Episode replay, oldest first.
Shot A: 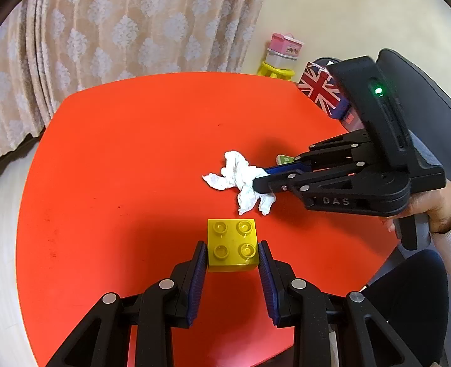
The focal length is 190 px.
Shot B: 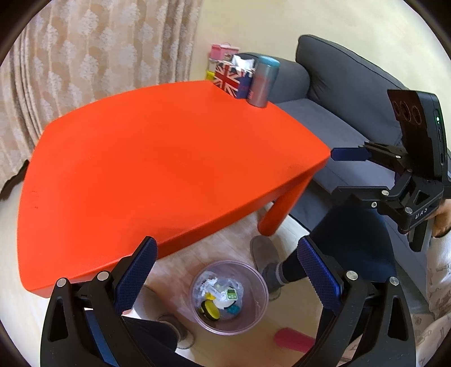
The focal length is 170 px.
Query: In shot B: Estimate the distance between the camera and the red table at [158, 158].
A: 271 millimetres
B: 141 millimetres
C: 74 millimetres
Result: A
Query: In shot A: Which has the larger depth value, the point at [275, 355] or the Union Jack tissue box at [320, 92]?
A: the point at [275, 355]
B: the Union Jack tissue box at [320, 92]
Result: B
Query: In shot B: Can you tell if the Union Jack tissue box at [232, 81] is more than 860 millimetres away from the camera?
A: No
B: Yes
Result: A
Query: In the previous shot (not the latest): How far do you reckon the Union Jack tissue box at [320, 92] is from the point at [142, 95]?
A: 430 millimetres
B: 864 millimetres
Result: A
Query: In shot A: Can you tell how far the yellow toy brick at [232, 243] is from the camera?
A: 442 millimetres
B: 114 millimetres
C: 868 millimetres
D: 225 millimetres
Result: B
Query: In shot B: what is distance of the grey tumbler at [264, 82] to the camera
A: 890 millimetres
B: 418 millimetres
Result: B
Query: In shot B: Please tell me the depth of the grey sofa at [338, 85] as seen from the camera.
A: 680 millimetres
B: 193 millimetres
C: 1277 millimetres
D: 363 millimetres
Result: A
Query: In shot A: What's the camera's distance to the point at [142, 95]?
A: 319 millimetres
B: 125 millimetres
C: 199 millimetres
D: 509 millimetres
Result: A
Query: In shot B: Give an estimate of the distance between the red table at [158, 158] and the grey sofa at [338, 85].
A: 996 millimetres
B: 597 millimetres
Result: A
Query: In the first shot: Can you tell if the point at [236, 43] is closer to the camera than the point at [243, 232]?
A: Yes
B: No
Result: B
